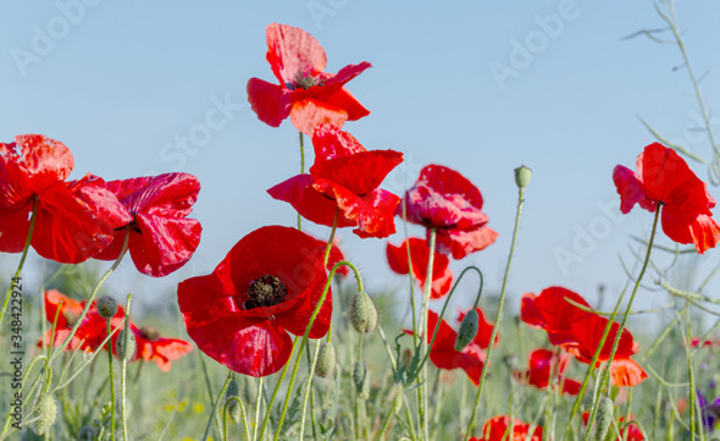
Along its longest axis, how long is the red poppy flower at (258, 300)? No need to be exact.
7cm.
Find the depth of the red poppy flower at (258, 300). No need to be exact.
57cm.
